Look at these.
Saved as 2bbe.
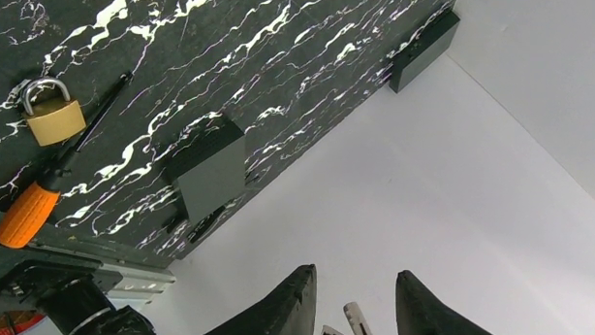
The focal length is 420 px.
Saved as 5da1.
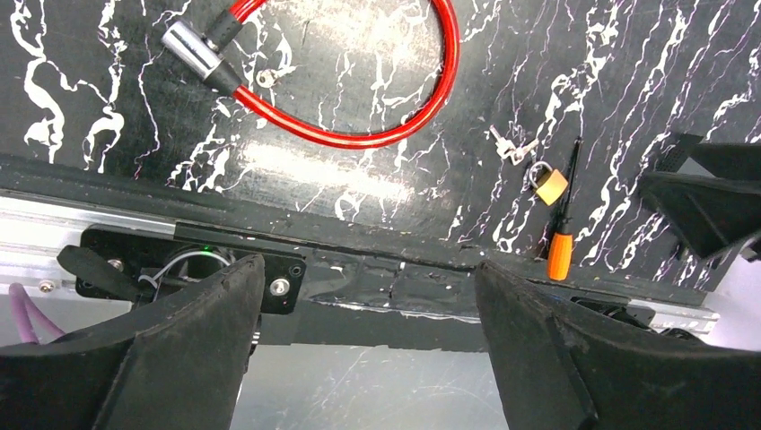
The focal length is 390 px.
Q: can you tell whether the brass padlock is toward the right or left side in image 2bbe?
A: left
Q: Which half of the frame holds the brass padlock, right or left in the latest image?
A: right
